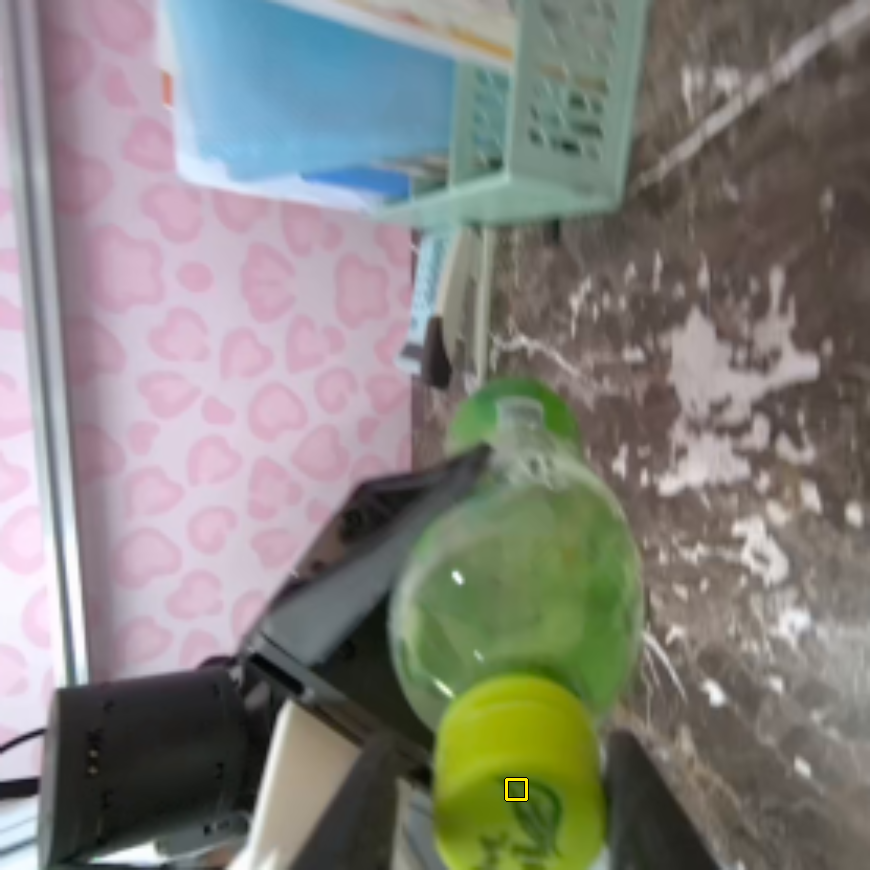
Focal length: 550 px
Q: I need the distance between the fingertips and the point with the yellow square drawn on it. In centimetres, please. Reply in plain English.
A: The distance from the fingertips to the point with the yellow square drawn on it is 1.0 cm.
